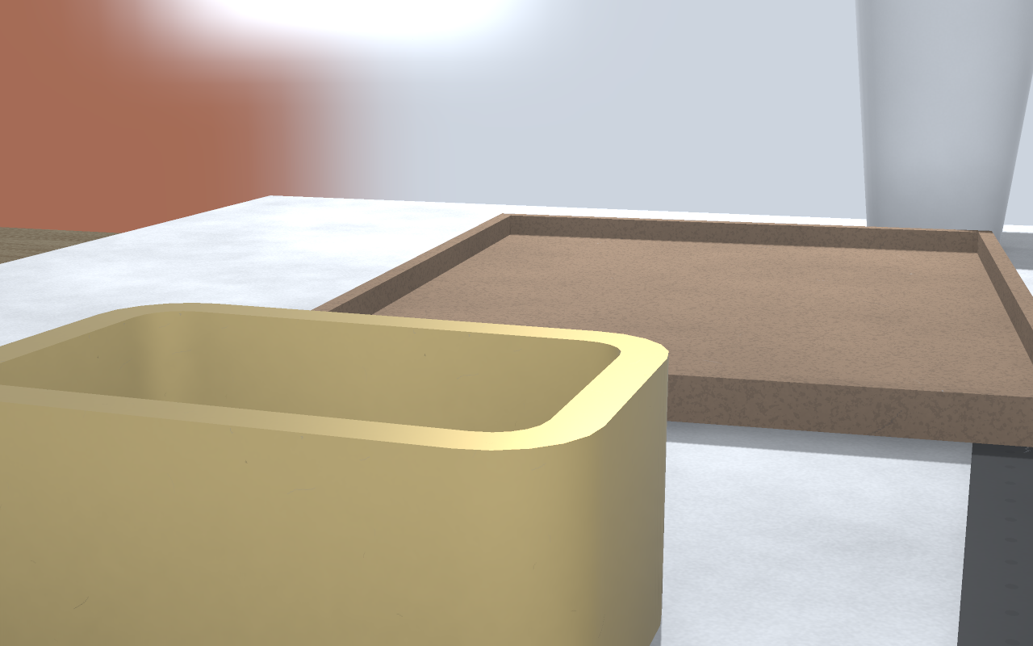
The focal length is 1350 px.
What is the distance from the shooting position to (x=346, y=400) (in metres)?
0.224

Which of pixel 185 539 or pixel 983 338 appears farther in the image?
pixel 983 338

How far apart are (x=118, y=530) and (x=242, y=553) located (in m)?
0.018

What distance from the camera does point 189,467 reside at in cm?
16.7

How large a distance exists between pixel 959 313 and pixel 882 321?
29 mm

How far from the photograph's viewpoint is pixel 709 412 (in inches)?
12.01

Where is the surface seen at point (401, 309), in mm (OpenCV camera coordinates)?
(-35, -4, 415)

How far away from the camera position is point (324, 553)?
16.3 cm

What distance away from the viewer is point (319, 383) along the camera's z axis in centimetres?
22.5

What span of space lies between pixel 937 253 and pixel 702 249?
90mm

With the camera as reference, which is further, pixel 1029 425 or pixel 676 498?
pixel 1029 425

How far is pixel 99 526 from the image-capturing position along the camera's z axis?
173 millimetres

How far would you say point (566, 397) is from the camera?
0.212m

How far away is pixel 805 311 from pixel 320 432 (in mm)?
276

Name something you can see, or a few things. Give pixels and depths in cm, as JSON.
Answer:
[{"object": "tray", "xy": [759, 316], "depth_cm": 40.6}]

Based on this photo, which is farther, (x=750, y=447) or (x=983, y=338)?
(x=983, y=338)

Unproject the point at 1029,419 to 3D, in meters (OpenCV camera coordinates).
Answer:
(0.109, 0.021, 0.288)

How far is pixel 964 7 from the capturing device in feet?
1.720
